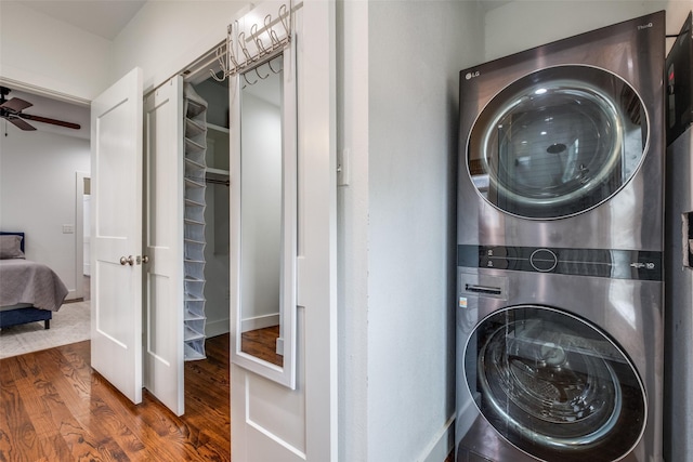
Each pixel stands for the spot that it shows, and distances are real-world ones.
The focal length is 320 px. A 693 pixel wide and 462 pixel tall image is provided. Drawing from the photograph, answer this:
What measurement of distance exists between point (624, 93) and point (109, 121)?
291 centimetres

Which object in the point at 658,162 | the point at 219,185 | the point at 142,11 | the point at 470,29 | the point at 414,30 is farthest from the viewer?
the point at 219,185

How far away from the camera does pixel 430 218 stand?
1.42m

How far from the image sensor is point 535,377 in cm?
129

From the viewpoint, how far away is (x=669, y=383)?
46.2 inches

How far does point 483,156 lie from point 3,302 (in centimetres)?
464

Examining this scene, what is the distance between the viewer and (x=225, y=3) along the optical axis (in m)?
1.64

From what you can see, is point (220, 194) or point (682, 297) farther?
point (220, 194)

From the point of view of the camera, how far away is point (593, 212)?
1149 mm

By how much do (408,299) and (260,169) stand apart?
816 millimetres

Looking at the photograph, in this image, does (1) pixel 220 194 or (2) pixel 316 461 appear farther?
(1) pixel 220 194

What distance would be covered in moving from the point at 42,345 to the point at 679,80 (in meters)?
4.80

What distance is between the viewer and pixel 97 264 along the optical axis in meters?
2.41

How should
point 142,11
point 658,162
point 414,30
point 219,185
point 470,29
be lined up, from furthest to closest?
point 219,185, point 142,11, point 470,29, point 414,30, point 658,162

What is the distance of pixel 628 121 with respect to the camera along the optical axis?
3.60ft

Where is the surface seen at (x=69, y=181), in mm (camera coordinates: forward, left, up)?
(5141, 4456, 802)

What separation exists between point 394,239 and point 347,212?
21cm

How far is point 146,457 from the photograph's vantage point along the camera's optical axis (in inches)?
61.7

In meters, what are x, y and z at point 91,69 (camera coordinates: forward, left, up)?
(2.54, 2.03, 1.29)

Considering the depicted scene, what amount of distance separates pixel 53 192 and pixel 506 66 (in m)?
6.38

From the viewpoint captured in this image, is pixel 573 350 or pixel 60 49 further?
pixel 60 49

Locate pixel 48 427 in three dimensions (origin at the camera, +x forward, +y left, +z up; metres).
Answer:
(1.79, 1.67, -1.10)

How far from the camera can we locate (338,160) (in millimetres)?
1101
